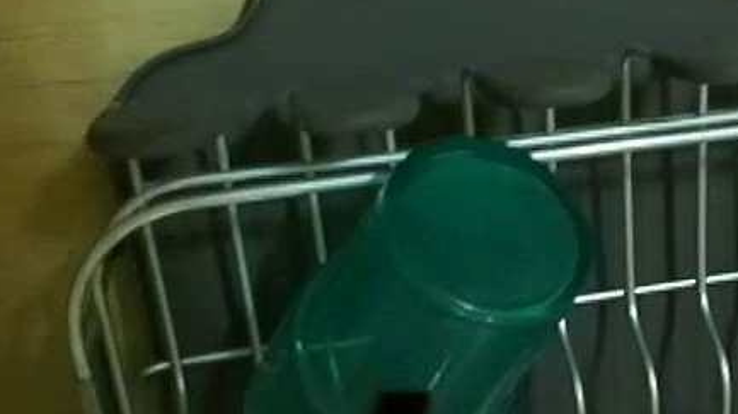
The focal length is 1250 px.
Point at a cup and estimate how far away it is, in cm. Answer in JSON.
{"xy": [433, 314], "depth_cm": 36.0}
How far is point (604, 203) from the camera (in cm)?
51.1
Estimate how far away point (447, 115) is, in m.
0.49
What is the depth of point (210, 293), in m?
0.48
